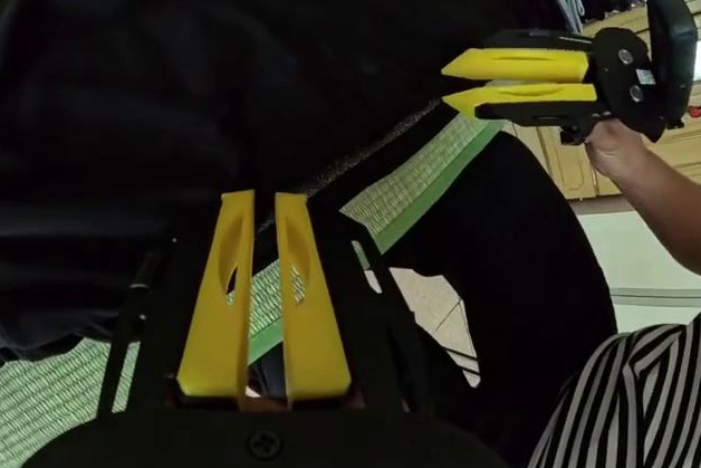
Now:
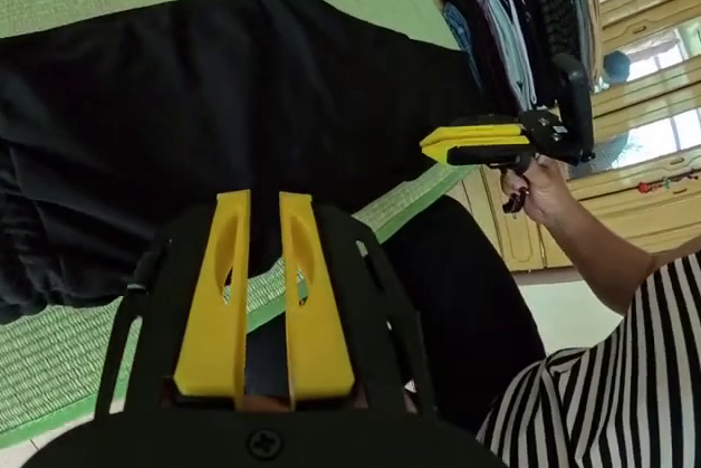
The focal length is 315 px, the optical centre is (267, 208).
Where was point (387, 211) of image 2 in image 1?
[438, 161]
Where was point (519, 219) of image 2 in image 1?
[569, 147]
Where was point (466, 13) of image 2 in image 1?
out of view
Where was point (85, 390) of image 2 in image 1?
hidden
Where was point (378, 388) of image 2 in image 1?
on the gripper
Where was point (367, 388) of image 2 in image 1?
on the gripper
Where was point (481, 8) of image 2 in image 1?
out of view
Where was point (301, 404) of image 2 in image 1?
on the gripper
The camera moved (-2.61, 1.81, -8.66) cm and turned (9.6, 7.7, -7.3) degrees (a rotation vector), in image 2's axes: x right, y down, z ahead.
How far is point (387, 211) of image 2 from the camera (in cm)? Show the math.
In image 1: (438, 161)
Lens distortion: too large to triangulate
Depth by eye ≈ 38.8 cm
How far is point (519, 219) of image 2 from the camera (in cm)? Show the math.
In image 1: (569, 147)
Lens distortion: too large to triangulate
Depth by eye ≈ 149.9 cm
